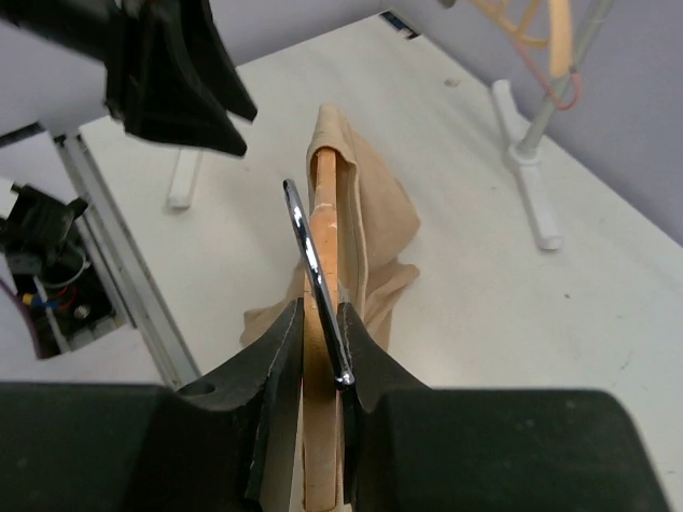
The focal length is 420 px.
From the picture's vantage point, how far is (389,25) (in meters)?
0.902

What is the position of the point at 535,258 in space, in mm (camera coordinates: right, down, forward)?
(289, 3, 624)

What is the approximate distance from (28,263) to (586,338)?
721mm

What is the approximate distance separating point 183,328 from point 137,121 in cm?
33.6

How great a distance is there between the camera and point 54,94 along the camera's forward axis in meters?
0.721

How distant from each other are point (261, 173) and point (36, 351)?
1.320 feet

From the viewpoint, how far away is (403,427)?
3.4 centimetres

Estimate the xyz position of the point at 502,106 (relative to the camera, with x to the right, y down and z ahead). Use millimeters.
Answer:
(293, -272, 766)

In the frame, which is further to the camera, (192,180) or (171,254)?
(192,180)

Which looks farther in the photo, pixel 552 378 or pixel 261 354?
pixel 552 378

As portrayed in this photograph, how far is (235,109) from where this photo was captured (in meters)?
0.352

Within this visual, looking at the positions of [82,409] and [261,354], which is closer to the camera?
[82,409]

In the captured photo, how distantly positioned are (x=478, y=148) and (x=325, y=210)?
0.629 metres

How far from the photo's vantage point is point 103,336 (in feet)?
1.803

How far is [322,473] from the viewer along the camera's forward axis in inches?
5.09

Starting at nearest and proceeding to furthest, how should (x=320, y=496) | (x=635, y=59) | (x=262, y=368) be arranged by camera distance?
1. (x=262, y=368)
2. (x=320, y=496)
3. (x=635, y=59)

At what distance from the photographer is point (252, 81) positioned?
0.805 meters

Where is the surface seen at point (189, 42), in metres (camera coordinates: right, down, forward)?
(-0.111, -0.156, 0.307)

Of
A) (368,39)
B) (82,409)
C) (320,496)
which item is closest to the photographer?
(82,409)

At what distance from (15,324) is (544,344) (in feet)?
2.322

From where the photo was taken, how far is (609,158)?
2.300ft

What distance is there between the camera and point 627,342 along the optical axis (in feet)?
1.840

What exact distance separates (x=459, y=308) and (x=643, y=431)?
0.260 metres
